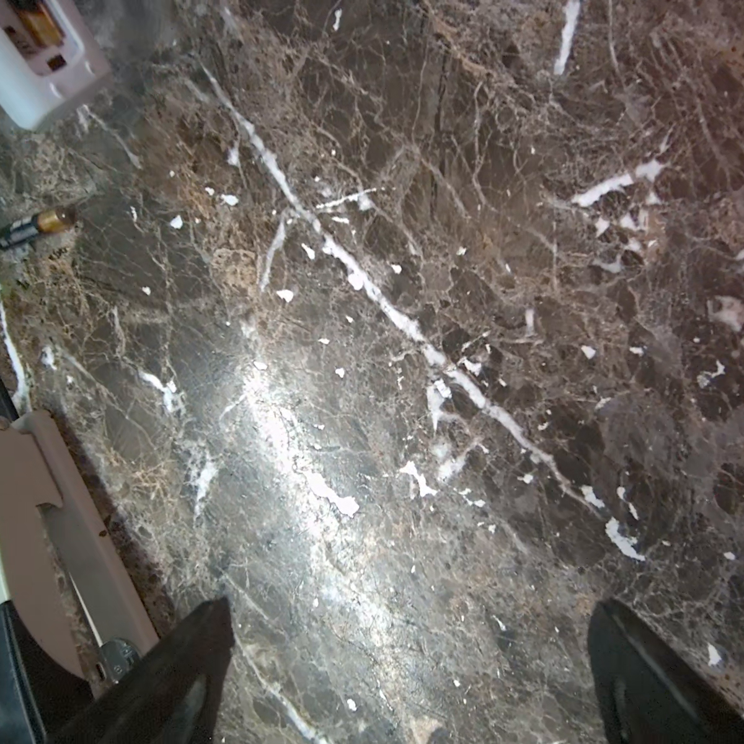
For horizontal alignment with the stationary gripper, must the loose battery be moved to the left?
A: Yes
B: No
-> B
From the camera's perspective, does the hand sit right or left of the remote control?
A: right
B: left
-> A
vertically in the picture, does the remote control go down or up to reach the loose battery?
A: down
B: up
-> A
